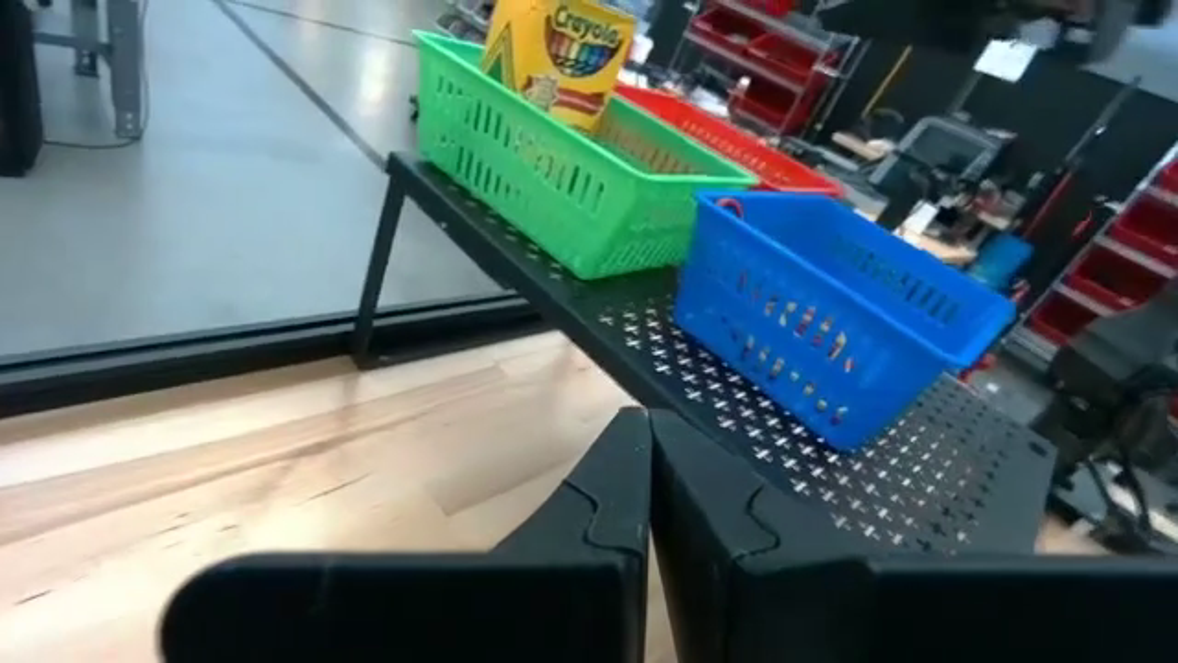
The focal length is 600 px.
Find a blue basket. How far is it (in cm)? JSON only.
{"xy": [832, 312], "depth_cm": 20.5}
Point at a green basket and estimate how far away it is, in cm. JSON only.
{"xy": [591, 194], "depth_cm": 23.7}
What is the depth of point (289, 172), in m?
2.352
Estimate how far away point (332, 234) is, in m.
2.082
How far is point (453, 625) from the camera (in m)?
0.035
